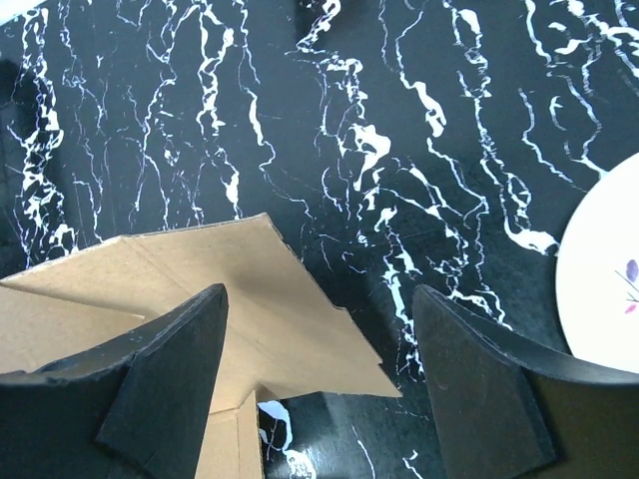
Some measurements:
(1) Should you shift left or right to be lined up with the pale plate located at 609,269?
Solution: Right.
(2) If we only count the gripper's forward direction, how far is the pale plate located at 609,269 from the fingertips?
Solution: Approx. 6.0 cm.
